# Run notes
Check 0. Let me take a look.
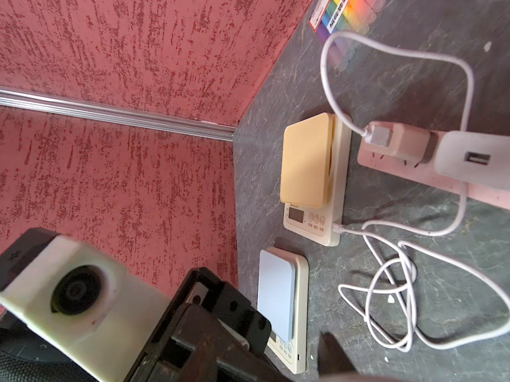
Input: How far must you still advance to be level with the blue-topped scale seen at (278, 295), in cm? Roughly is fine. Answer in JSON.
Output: {"value_cm": 28}
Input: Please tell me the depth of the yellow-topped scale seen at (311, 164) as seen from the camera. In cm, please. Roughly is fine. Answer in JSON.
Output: {"value_cm": 39}
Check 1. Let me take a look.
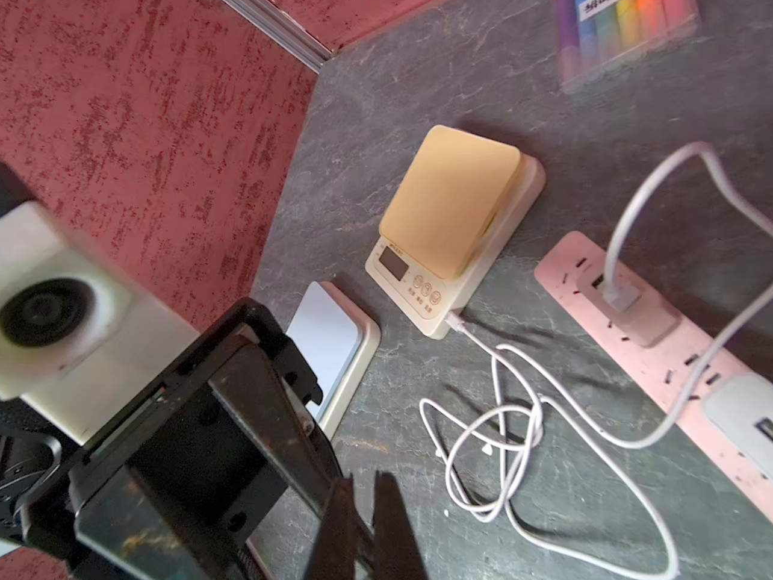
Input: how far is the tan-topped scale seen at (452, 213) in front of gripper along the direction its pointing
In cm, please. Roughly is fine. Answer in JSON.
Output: {"value_cm": 30}
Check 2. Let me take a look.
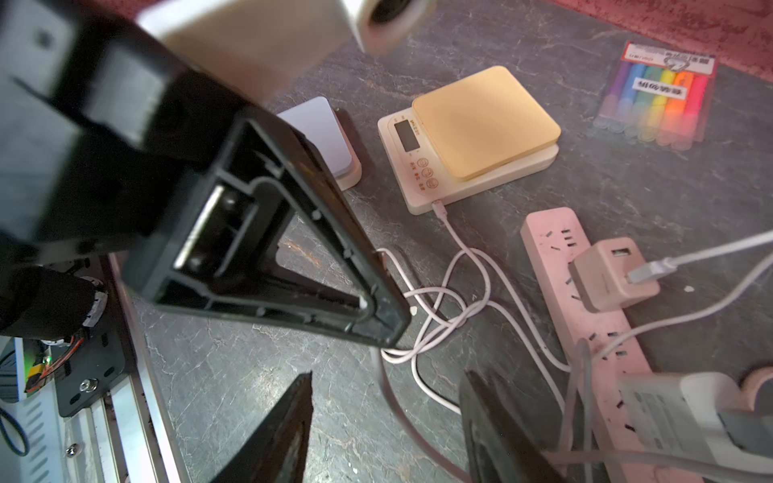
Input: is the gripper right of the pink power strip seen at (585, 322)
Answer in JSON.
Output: {"value": false}
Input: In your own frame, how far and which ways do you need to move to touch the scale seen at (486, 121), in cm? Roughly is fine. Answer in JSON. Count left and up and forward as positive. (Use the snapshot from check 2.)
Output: {"left_cm": -11, "up_cm": 6, "forward_cm": 26}
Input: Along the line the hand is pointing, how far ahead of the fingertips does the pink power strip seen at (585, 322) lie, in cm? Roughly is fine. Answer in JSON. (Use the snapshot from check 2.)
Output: {"value_cm": 10}
